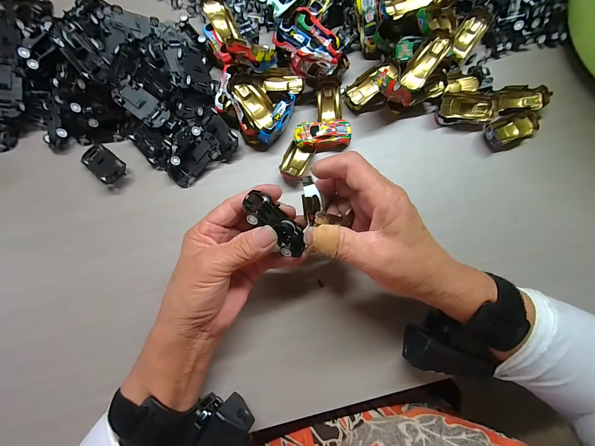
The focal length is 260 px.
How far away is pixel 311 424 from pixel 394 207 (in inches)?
9.57

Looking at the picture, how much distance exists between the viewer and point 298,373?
0.863ft

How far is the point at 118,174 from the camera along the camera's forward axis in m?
0.28

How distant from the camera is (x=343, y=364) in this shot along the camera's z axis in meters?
0.26

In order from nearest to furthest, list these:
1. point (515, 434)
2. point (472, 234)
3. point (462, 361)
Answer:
point (462, 361)
point (472, 234)
point (515, 434)

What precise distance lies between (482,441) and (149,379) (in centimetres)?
24.9

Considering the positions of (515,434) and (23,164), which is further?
(515,434)

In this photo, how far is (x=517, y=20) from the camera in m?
0.32

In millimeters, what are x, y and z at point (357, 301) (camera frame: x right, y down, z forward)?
(61, 80, 267)

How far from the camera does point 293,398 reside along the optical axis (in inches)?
10.10

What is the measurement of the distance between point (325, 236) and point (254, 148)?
17.0 centimetres

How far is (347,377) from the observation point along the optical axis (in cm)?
25.8

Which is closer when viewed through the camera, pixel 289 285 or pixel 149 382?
pixel 149 382

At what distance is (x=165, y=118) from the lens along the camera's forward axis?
296 mm

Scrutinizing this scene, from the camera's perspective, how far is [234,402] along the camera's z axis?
22.4 centimetres

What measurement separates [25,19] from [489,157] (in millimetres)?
555

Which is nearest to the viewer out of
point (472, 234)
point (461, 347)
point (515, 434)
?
point (461, 347)

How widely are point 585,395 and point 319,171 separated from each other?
0.26 m

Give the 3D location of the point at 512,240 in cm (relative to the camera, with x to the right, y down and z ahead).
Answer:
(23.7, 1.9, 29.1)

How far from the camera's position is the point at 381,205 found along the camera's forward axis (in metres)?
0.18

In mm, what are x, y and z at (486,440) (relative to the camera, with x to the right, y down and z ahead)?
(140, 162, 196)

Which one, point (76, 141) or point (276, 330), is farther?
point (76, 141)

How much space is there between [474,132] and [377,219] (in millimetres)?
229
